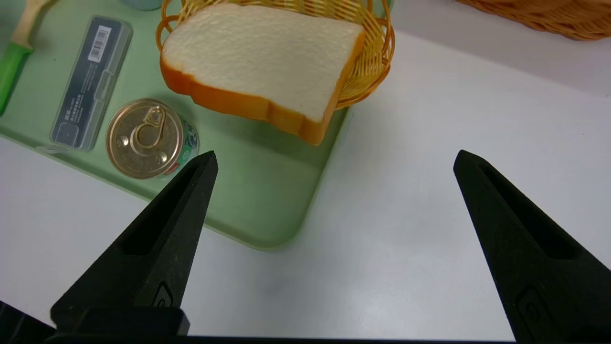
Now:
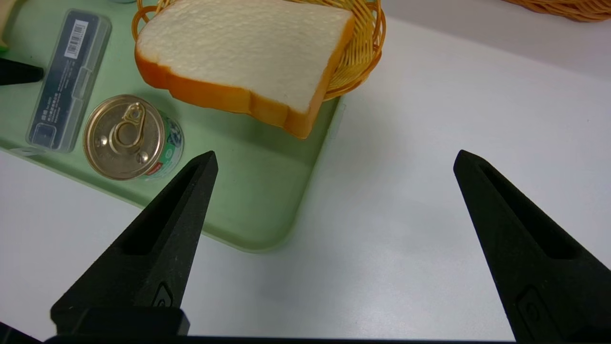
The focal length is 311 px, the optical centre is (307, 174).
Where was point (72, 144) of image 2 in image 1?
[93, 143]
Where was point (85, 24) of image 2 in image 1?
[108, 29]
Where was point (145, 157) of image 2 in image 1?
[164, 158]
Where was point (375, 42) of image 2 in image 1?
[384, 55]
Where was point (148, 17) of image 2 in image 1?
[171, 26]
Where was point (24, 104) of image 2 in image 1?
[48, 104]
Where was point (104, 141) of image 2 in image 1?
[125, 142]
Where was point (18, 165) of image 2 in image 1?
[40, 162]
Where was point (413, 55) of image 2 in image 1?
[419, 67]
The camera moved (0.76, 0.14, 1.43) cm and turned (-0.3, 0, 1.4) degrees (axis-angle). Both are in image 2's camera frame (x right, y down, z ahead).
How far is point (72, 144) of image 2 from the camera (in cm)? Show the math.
Match in image 1: (93, 143)
Lens distortion: small
Without the rotation = (93, 143) rotated by (0.3, 0, -1.4) degrees = (92, 147)
Parallax in x = 92 − 72 = 20 px
Pixels from centre = 92 − 307 = -215 px
Depth = (focal length × move right − pixels from centre × move ahead) ÷ parallax = (311 × 0.76 − (-215) × 1.43) ÷ 20 = (236.36 − (-307.45)) ÷ 20 = 543.81 ÷ 20 = 27.2 cm
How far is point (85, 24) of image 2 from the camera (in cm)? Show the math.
Match in image 1: (108, 29)
Lens distortion: small
Without the rotation = (108, 29) rotated by (0.3, 0, -1.4) degrees = (104, 32)
Parallax in x = 104 − 85 = 19 px
Pixels from centre = 104 − 307 = -203 px
Depth = (focal length × move right − pixels from centre × move ahead) ÷ parallax = (311 × 0.76 − (-203) × 1.43) ÷ 19 = (236.36 − (-290.29)) ÷ 19 = 526.65 ÷ 19 = 27.7 cm
